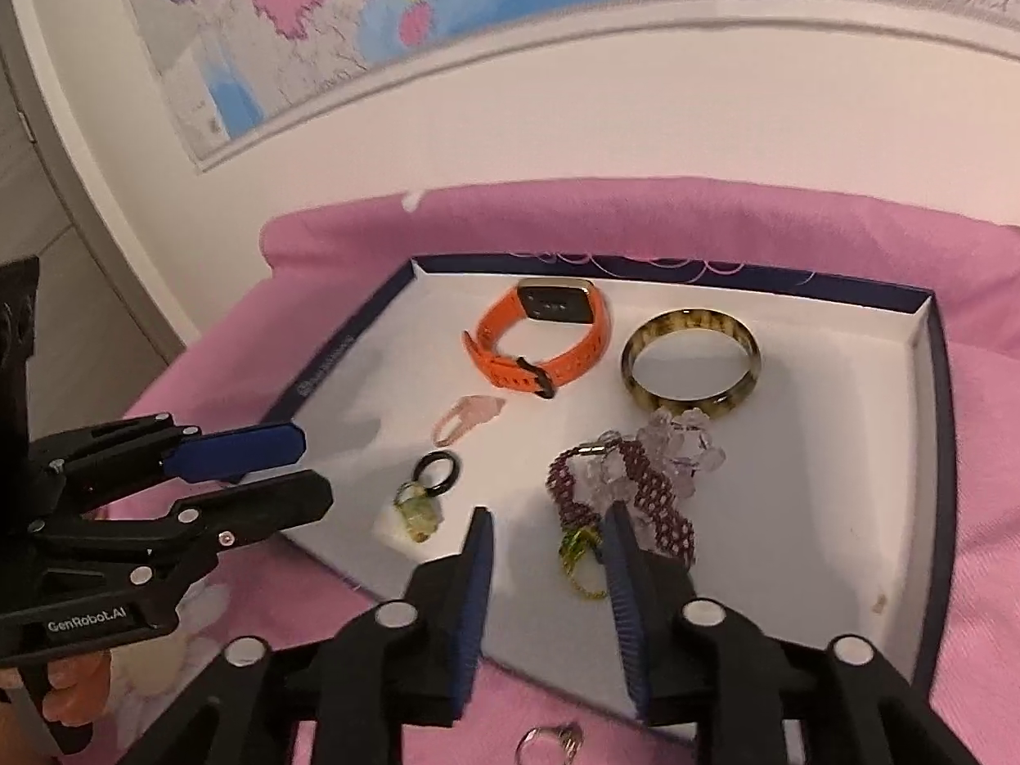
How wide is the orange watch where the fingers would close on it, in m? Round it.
Approx. 0.07 meters
